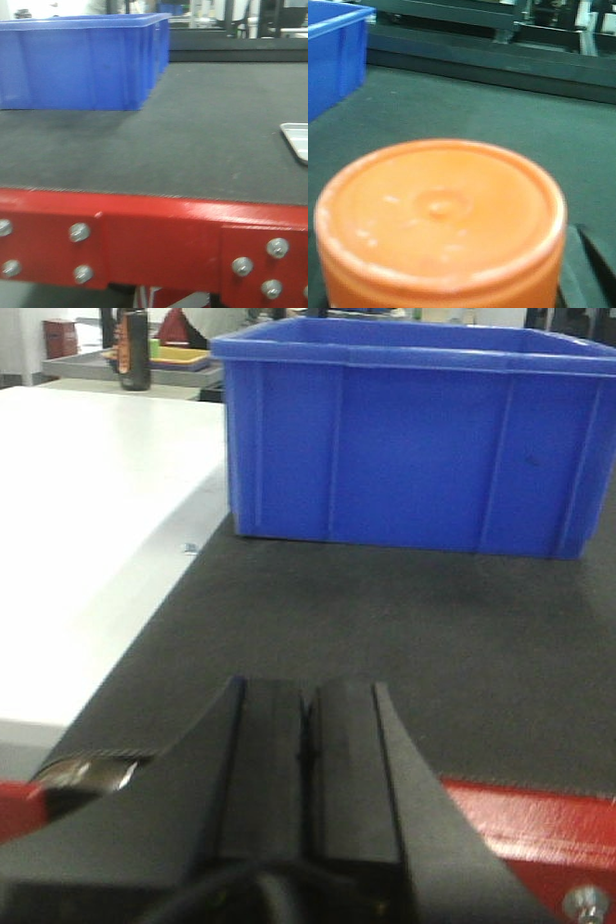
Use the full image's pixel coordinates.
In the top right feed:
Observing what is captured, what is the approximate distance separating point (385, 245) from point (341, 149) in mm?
680

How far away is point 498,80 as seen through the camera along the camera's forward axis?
109.7 centimetres

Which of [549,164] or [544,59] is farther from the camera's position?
[544,59]

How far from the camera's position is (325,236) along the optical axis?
0.074 metres

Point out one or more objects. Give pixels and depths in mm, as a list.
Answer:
- orange capacitor [442,250]: 72 mm

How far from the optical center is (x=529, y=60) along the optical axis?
3.508 ft

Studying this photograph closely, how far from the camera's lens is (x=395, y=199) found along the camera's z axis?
8.3 cm

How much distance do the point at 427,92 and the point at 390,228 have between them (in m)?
0.951

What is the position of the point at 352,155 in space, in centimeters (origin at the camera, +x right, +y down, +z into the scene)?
(-17.3, 0.2, 71.5)

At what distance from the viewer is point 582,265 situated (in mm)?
96

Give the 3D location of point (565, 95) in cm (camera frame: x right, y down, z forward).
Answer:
(24.2, -13.9, 108.8)

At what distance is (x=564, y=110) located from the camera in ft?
3.293

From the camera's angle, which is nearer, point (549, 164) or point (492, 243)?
point (492, 243)

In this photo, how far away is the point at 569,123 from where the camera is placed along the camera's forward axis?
943 mm

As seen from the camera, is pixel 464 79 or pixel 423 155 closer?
pixel 423 155

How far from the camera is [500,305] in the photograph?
0.070m

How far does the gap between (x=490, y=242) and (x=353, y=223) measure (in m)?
0.023

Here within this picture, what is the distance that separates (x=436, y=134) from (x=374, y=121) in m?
0.120
